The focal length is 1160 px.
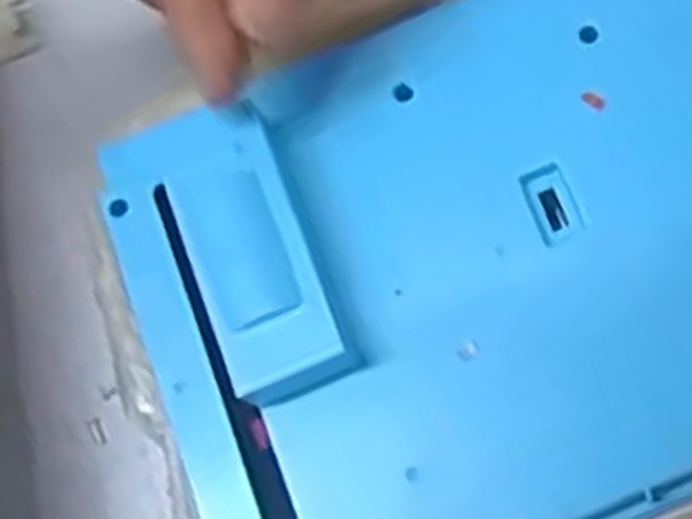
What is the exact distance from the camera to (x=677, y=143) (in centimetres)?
25.1

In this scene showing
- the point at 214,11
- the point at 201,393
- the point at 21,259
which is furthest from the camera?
the point at 21,259

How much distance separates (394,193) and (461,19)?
0.151 feet

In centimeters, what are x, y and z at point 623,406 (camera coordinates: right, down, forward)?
(5.8, 3.1, 23.8)

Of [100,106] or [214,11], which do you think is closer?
[214,11]

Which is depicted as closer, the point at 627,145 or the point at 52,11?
the point at 627,145

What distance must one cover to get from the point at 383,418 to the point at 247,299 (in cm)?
3.8

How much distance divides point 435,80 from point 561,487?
9.6cm

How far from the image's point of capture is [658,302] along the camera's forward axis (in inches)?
9.54

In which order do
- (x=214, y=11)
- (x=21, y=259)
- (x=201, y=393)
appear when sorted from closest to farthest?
(x=214, y=11), (x=201, y=393), (x=21, y=259)

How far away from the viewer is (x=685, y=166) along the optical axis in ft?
0.82

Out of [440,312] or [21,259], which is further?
[21,259]

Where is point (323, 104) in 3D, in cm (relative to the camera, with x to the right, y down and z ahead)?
(-0.5, -3.5, 26.9)

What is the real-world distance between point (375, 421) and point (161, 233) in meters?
0.07

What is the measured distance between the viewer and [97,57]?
348 mm

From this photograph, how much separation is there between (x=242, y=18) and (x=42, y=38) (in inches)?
5.36

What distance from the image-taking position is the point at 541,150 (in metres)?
0.26

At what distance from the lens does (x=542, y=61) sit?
0.26m

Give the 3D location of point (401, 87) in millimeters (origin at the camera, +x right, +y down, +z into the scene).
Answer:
(13, -39, 267)

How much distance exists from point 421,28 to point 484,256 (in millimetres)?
59

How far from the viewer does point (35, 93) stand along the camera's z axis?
35.3 cm

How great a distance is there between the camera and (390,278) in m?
0.26

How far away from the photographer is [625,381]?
0.24 meters
